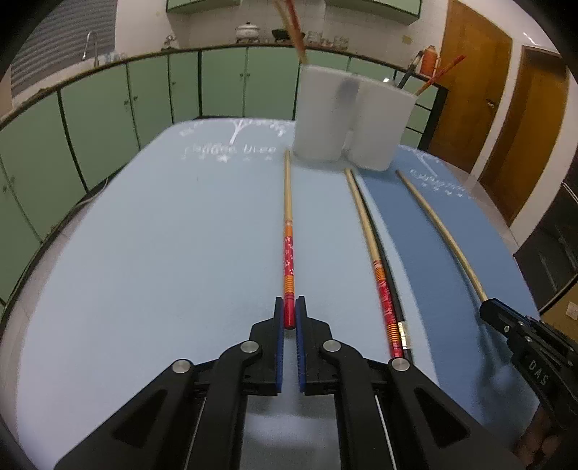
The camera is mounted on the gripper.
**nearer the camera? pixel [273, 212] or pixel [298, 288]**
Looks like pixel [298, 288].

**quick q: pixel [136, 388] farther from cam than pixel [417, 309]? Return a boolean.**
False

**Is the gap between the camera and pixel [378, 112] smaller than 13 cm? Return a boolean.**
False

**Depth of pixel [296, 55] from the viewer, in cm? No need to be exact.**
It's 125 cm away.

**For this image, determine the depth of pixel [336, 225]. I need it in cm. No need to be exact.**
The camera is 20 cm from pixel [336, 225].

